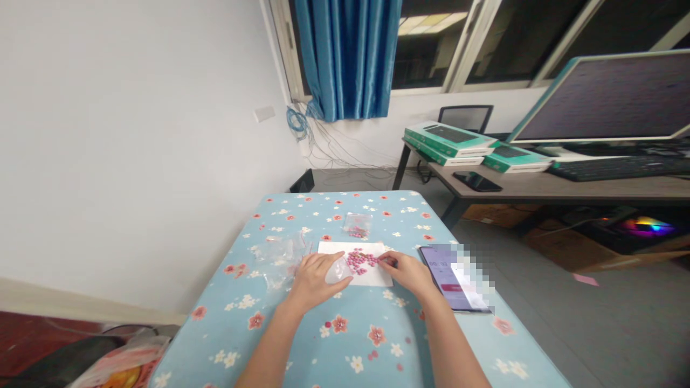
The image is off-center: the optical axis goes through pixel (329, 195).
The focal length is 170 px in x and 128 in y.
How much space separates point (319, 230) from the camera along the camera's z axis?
19.98 inches

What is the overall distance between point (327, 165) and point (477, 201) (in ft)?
6.047

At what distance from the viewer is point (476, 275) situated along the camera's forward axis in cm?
35.2

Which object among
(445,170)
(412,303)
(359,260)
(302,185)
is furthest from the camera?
(302,185)

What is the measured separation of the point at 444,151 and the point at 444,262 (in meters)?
0.628

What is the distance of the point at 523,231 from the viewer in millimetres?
1117

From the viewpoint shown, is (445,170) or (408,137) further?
(408,137)

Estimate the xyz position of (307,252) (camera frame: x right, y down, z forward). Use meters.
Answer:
(-0.056, 0.191, 0.433)

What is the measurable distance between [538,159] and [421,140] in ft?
1.464

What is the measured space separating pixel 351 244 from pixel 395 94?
6.383 feet

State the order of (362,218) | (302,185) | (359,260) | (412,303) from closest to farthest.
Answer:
(412,303) → (359,260) → (362,218) → (302,185)

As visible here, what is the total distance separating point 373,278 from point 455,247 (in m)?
0.243

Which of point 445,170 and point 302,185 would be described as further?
point 302,185

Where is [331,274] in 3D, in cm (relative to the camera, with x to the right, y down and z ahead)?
(0.4, 21.7, 35.6)

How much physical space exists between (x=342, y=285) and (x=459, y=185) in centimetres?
53.6

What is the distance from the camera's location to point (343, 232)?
49.6 centimetres

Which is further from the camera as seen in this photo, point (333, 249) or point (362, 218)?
point (362, 218)

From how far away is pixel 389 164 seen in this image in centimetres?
218.9

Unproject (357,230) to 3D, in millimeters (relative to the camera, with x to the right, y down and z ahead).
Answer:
(79, 134, 484)

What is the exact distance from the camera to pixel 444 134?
0.826 metres

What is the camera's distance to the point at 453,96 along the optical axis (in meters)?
1.651

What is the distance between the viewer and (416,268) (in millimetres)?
334

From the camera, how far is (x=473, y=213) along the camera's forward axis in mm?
1305
